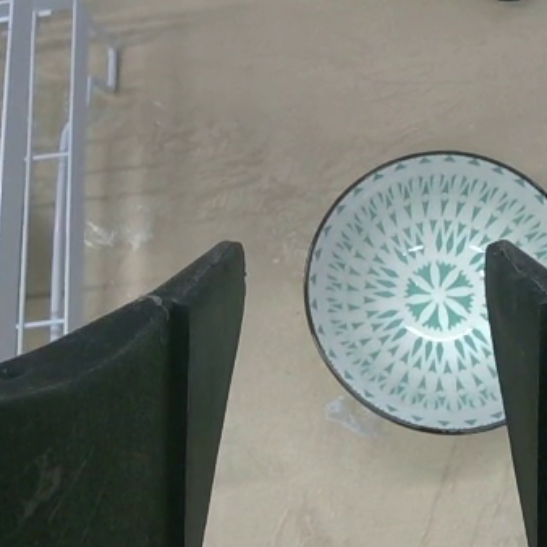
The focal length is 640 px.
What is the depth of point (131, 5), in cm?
39.6
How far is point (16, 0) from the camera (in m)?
0.276
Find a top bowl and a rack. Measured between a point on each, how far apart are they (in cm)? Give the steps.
Top bowl: at (395, 261), depth ≈ 30.1 cm
Rack: at (13, 162), depth ≈ 25.8 cm
Offset across the image ≈ 16.4 cm
Depth offset = 30.1 − 25.8 = 4.3 cm
Straight-line distance = √(offset across the image² + depth offset²) = √(16.4² + 4.3²) = 17.0 cm
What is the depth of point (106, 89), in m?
0.379
